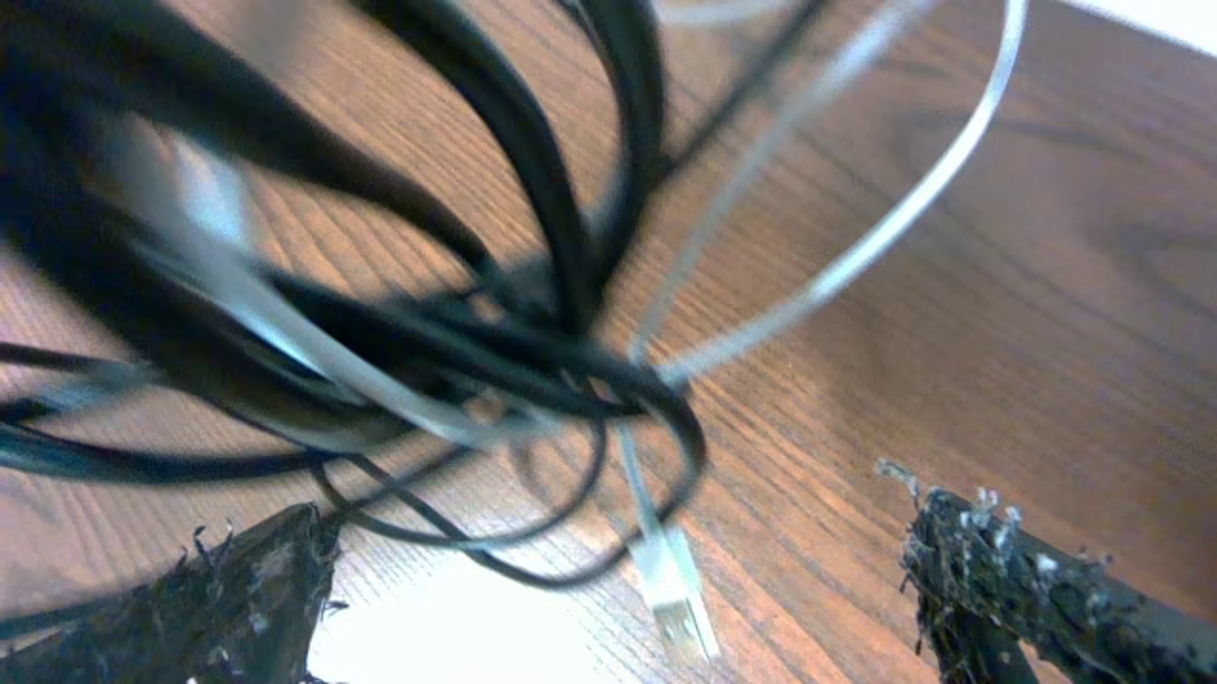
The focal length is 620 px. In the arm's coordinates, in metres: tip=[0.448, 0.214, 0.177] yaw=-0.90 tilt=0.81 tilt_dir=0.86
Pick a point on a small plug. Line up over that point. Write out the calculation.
Small plug: at (660, 553)
Spot straight below the gripper: (684, 572)
Error right in the image ≈ -0.010 m
Error up in the image ≈ 0.007 m
Image right, in the arm's axes = (cos(yaw), sin(yaw)) = (cos(-0.90), sin(-0.90)) = (0.622, -0.783)
Image up, in the arm's axes = (-sin(yaw), cos(yaw)) = (0.783, 0.622)
Move = error right × image right + error up × image up = -0.010 × (0.622, -0.783) + 0.007 × (0.783, 0.622) = (-0.001, 0.012) m
Target = tip + move = (0.448, 0.214) + (-0.001, 0.012) = (0.447, 0.226) m
Distance to move = √((-0.001)² + 0.012²) = 0.012 m
Lined up already (within 0.02 m)? 0.012 < 0.02, so yes
